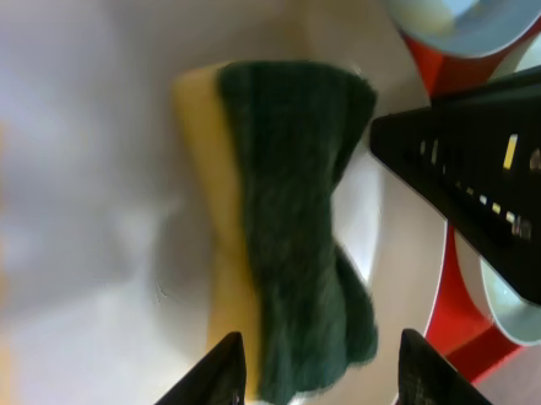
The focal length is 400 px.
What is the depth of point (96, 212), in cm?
10.4
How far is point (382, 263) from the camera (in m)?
0.17
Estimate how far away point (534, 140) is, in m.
0.11
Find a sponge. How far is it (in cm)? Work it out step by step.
Location: (276, 114)
Endpoints: (270, 61), (314, 389)
Size in the image = √((314 - 270)² + (389 - 61)²) = 331 px
Physical size ≈ 8.9 cm
Distance from the camera = focal length · physical size / size in the image = 400 · 8.9 / 331 = 10.8 cm
